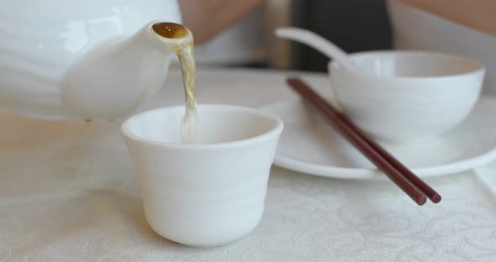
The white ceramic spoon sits 24.0 in from the camera.
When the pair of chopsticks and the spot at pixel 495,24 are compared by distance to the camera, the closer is the pair of chopsticks.
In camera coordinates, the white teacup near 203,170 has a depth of 15.5 in.
